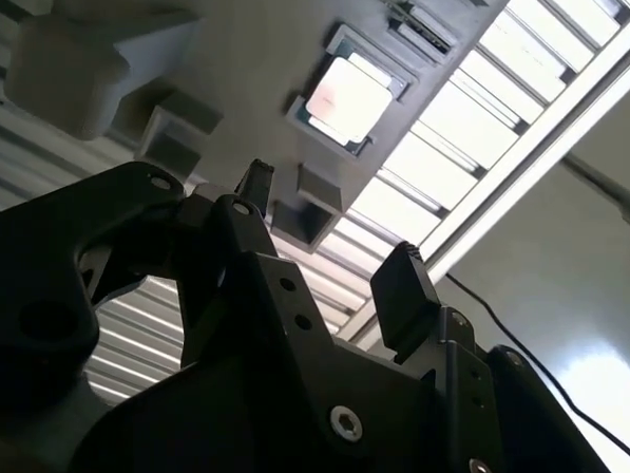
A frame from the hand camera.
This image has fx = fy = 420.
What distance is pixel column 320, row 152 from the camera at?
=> 28.3 cm.
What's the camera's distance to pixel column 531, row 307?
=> 141.9 cm.
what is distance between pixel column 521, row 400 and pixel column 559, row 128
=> 24.6 cm.
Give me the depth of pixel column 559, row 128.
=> 28.3 cm.
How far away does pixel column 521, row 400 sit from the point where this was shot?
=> 9.9 cm.
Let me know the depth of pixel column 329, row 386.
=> 6.6 cm.
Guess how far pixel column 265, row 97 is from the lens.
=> 26.4 cm.
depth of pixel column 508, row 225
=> 125.0 cm.
